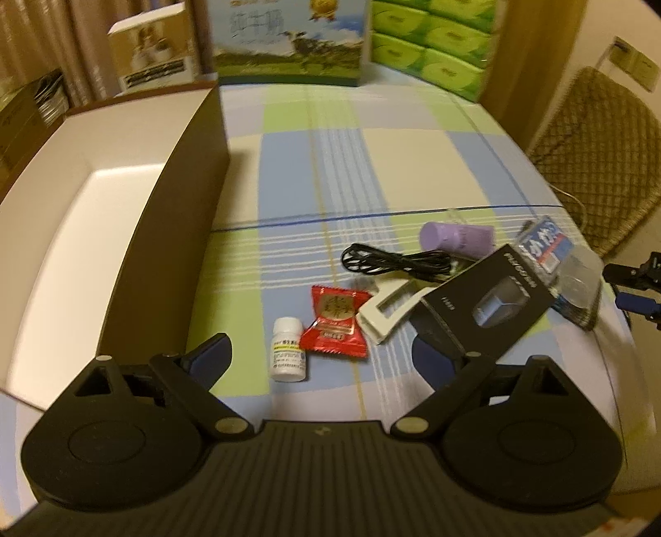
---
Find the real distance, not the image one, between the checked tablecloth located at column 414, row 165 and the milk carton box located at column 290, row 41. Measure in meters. 0.314m or so.
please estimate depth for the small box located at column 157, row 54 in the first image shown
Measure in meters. Approximately 0.365m.
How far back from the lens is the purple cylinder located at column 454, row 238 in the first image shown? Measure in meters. It's 0.257m away.
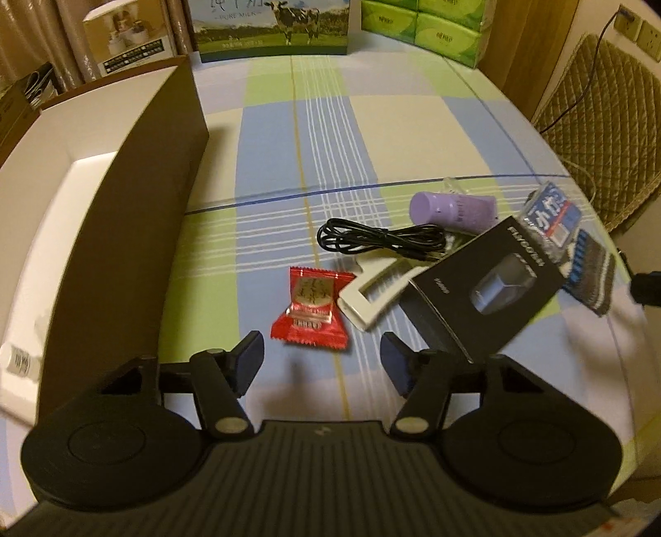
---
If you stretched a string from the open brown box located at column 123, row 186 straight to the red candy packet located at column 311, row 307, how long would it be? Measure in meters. Somewhere around 0.154m.
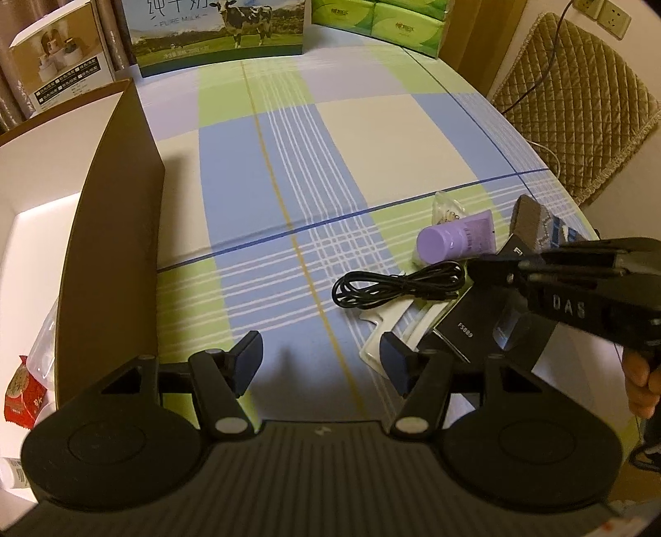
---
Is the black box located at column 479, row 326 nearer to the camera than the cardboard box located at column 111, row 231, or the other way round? The nearer one is the cardboard box.
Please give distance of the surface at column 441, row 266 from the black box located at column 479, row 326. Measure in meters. It's about 0.050m.
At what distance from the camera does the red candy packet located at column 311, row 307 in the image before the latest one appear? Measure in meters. 0.207m, roughly.
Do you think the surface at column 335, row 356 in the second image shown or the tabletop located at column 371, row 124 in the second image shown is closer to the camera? The surface at column 335, row 356 in the second image shown is nearer.
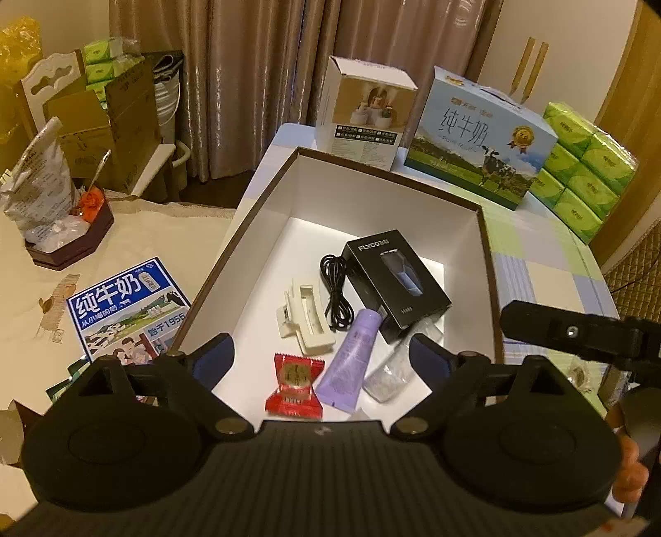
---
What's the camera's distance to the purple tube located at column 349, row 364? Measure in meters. Around 0.296m.
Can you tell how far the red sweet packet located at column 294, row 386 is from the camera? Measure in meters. 0.261m, roughly.
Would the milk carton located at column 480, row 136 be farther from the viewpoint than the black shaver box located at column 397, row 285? Yes
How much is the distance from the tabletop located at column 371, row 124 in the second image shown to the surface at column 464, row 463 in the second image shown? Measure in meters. That's roughly 0.372m.
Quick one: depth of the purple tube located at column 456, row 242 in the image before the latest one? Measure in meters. About 0.207m from the camera.
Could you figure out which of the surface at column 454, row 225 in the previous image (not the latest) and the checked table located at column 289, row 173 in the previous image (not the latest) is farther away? The checked table located at column 289, row 173 in the previous image (not the latest) is farther.
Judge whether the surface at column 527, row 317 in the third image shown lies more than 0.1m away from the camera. Yes
